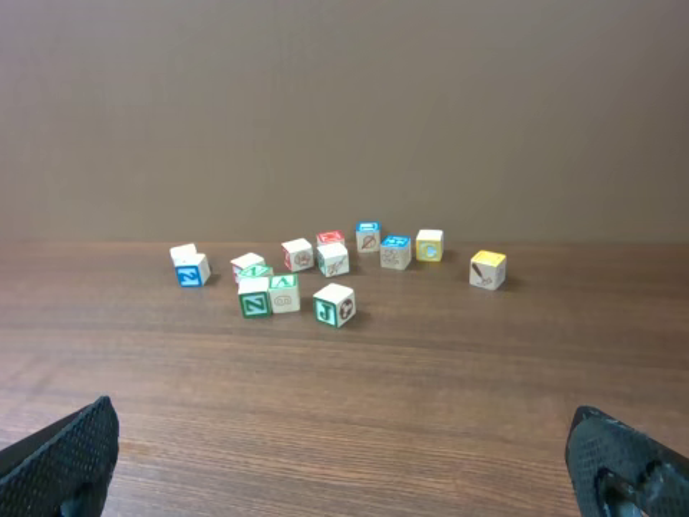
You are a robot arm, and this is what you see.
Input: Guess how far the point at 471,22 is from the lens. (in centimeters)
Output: 50.7 cm.
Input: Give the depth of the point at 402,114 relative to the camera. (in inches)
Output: That's 22.3 in.
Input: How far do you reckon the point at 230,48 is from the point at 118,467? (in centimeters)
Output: 47.4 cm
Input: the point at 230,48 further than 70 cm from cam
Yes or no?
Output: no
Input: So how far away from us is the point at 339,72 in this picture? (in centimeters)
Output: Approximately 55.9 cm.
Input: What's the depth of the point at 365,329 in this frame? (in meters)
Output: The depth is 0.456 m.
